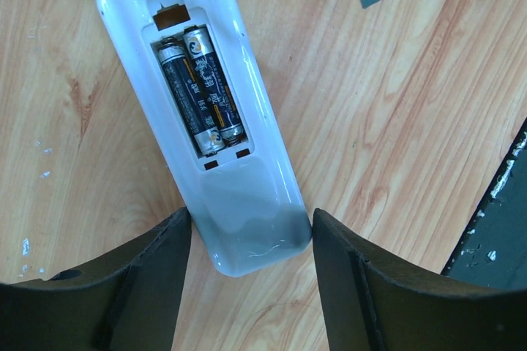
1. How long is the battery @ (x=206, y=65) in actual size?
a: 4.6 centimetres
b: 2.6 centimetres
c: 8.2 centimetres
a
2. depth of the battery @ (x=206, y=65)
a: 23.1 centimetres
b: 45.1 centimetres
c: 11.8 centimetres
c
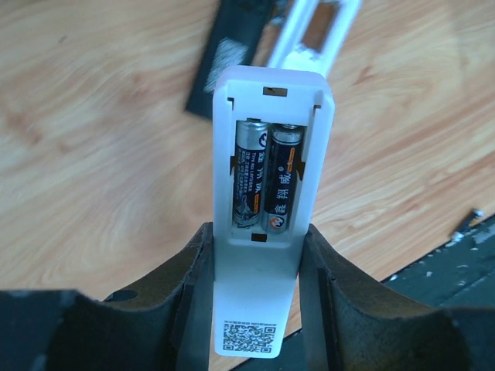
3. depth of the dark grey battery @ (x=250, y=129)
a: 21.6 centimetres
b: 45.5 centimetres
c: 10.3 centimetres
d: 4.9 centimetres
c
